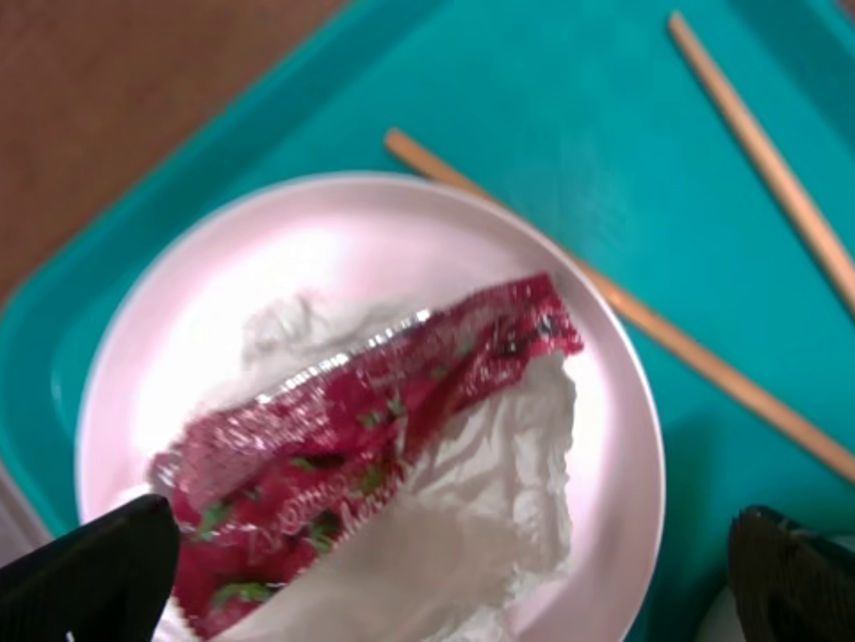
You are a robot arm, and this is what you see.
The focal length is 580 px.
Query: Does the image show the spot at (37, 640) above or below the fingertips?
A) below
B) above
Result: A)
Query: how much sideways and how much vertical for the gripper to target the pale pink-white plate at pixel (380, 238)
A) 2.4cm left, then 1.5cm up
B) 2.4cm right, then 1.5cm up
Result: A)
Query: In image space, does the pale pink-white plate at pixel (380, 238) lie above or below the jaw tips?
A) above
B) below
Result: A)
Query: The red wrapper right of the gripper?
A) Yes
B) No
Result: B)
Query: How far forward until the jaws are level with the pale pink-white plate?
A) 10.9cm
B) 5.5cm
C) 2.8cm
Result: A)
